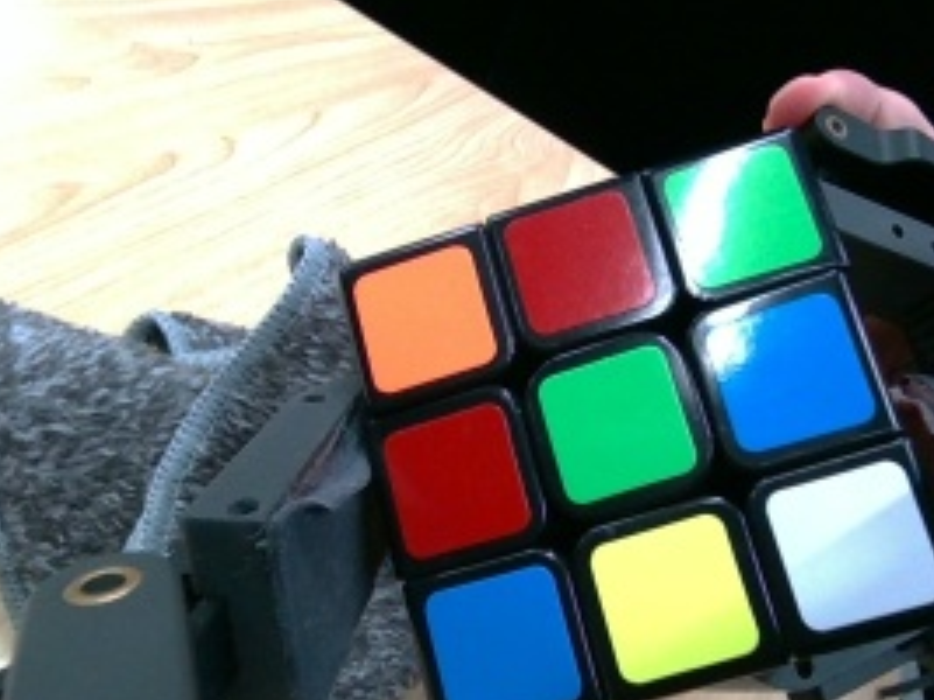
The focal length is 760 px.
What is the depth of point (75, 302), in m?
0.238
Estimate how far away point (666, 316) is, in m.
0.101
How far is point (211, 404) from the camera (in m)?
0.152
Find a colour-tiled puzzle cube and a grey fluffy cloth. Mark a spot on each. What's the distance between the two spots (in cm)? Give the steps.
Colour-tiled puzzle cube: pixel (645, 467), depth ≈ 9.7 cm
Grey fluffy cloth: pixel (92, 421), depth ≈ 16.3 cm
Gap in the image plane ≈ 11.2 cm
Depth gap = 16.3 - 9.7 = 6.6 cm
Distance = √(gap in the image plane² + depth gap²) = √(11.2² + 6.6²) = 13.0 cm
